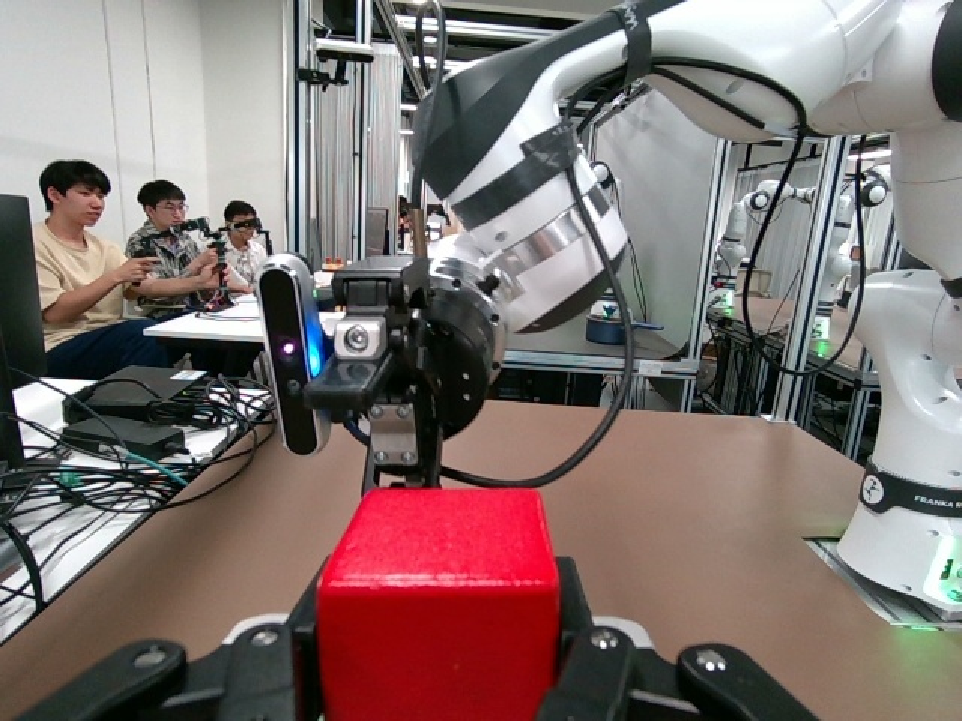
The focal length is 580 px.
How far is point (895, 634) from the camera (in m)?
0.662
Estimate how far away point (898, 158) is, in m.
0.500
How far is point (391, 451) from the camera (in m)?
0.369
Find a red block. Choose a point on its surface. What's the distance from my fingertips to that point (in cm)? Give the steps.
Where the fingertips would meet: at (449, 587), depth ≈ 16.4 cm
Red block: at (439, 601), depth ≈ 11.8 cm
Ahead = object depth - fingertip depth = 11.8 - 16.4 = -4.6 cm
Right of the fingertips ≈ 0.1 cm
Down from the fingertips ≈ -1.5 cm
Distance = √(ahead² + right² + down²) = √((-4.6)² + 0.1² + (-1.5)²) = 4.8 cm
